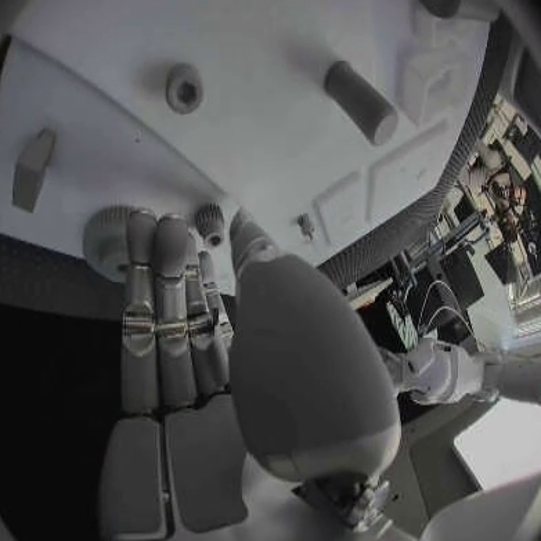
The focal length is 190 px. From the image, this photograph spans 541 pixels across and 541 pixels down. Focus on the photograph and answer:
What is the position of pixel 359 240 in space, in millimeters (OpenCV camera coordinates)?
(161, -45, 318)

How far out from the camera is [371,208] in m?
0.218

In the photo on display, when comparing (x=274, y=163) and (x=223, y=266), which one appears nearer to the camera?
(x=274, y=163)

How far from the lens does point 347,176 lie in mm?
161

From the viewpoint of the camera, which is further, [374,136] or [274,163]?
[274,163]

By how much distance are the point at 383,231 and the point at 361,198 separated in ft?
0.637

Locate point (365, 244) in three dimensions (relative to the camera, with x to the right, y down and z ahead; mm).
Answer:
(197, -45, 358)

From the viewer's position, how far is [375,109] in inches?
2.27

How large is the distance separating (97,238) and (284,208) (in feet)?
0.491

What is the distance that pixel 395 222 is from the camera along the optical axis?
32.0 centimetres

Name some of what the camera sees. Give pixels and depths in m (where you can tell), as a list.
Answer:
- cylindrical peg (360, 101): 0.061 m
- small block (32, 166)

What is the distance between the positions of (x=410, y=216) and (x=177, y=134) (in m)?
0.426

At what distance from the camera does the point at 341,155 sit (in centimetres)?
13.7

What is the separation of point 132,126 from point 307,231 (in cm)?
16.1

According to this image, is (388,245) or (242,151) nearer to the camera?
(242,151)

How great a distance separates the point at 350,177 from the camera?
6.36 inches

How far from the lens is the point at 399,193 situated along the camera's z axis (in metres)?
0.219

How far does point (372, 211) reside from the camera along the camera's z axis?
0.224 metres
